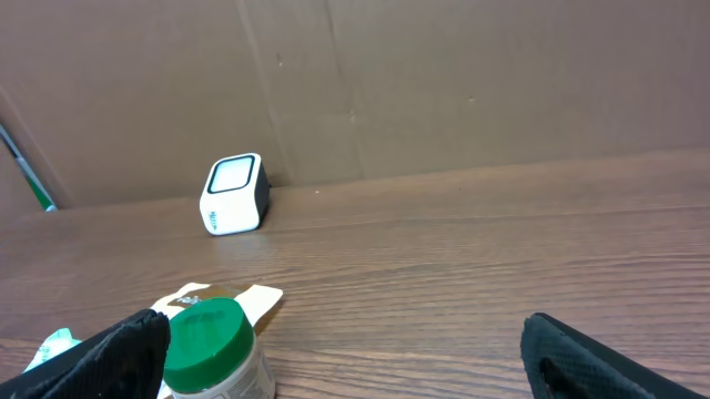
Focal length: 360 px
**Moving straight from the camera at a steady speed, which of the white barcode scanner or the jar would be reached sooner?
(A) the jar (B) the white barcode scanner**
(A)

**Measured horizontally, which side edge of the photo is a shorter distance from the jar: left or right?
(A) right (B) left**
(B)

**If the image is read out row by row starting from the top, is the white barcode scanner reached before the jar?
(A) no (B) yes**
(B)

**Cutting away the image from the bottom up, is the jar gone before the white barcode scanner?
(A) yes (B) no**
(A)

